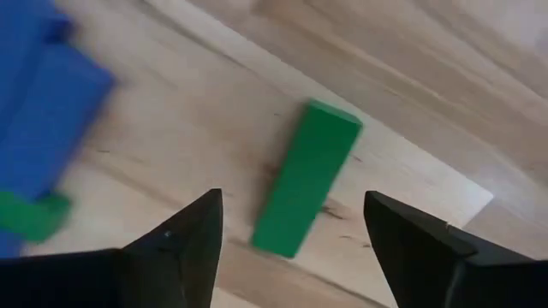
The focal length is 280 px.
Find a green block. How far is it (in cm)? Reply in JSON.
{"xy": [330, 127], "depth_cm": 11.4}
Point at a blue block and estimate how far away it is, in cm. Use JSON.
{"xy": [71, 85], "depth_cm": 11.3}
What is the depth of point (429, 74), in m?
0.12
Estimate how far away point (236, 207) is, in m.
0.15
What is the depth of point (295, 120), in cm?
12.7
